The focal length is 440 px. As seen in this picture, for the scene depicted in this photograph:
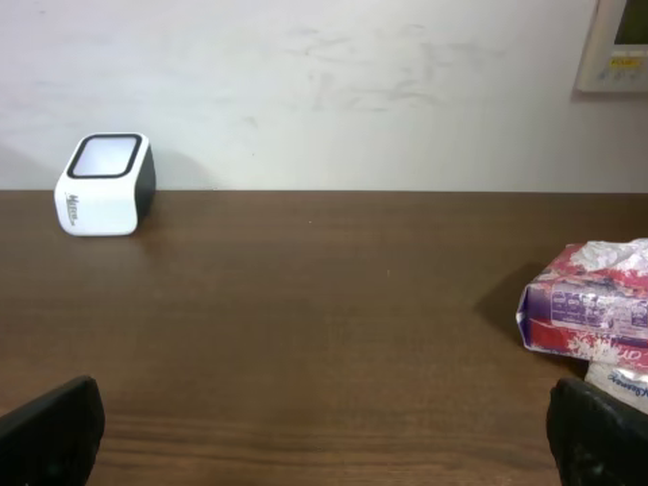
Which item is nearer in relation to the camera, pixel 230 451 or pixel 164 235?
pixel 230 451

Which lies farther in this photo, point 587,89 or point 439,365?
point 587,89

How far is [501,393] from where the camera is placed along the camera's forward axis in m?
0.31

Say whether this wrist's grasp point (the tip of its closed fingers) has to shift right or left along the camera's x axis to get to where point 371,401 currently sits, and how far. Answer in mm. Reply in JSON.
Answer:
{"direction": "right", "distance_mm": 35}

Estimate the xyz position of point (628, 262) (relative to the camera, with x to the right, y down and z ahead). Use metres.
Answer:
(0.218, 0.014, 0.314)

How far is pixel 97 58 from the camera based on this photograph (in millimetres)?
552

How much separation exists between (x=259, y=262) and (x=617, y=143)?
1.759ft

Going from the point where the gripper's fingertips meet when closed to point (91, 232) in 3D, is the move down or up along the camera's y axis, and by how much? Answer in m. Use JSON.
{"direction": "up", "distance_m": 0.046}

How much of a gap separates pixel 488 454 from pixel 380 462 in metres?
0.07

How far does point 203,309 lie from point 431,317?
204 millimetres

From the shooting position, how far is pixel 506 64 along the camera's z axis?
56.8 centimetres

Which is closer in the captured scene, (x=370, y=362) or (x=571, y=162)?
(x=370, y=362)

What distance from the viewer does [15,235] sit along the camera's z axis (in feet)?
1.68

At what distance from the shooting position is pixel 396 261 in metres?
0.47

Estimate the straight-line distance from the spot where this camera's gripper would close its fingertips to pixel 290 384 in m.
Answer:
0.24

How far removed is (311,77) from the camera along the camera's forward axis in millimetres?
570

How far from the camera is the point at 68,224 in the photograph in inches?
19.83

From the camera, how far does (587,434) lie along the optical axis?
3.19 inches

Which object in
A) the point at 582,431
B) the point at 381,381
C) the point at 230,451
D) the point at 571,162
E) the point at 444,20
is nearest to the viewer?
the point at 582,431

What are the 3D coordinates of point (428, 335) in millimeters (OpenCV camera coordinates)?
(87, 77, 367)

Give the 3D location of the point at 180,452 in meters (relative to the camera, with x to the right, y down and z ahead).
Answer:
(-0.090, 0.131, 0.271)

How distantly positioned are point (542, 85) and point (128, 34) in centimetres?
53.7

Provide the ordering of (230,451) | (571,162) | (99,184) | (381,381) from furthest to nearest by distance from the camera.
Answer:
1. (571,162)
2. (99,184)
3. (381,381)
4. (230,451)

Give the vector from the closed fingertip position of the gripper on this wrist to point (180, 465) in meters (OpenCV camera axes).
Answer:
(-0.086, 0.101, 0.169)

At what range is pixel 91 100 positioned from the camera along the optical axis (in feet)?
1.89

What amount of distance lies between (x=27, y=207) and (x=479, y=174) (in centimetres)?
63.3

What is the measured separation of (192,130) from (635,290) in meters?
0.53
